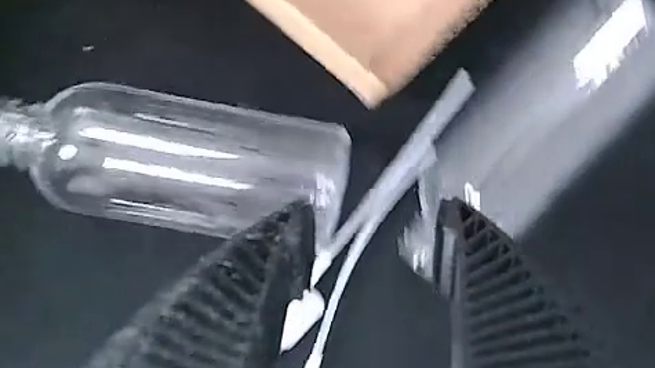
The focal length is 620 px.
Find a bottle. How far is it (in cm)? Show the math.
Location: (108, 150)
Opposite edges: (149, 223), (171, 95)
Apparent size = √((171 − 149)² + (223 − 95)²) = 130 px
Real size ≈ 4.0 cm
Distance from the camera = focal length × real size ÷ apparent size = 620 × 4.0 ÷ 130 = 19.1 cm
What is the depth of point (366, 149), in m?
0.227
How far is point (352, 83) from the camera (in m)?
0.166
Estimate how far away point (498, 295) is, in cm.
10.4
